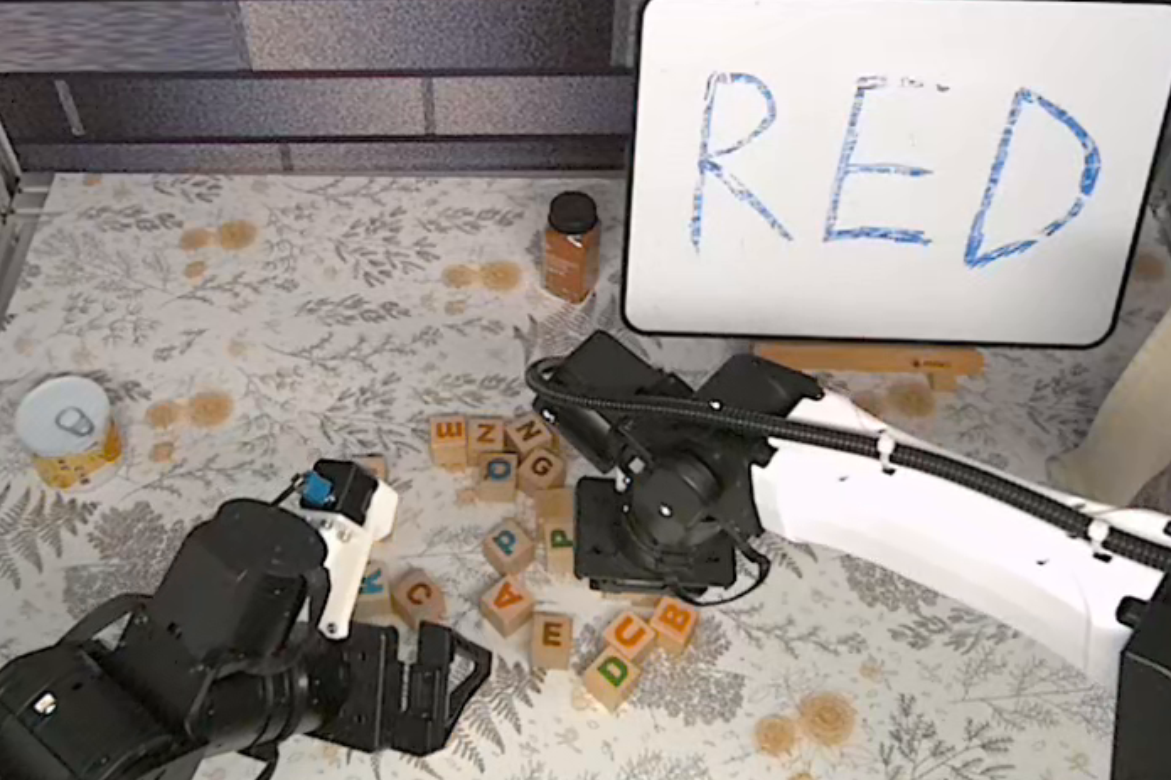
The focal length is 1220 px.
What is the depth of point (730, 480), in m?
0.590
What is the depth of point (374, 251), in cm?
118.0
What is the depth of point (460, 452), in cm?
101.6
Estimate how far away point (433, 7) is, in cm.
112.5
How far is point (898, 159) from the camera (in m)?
0.971
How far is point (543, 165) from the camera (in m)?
1.273
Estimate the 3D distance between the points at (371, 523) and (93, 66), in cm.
68.1
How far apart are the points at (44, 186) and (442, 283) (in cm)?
42.5
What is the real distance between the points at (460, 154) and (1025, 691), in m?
0.713
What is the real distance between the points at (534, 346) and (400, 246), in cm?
17.8
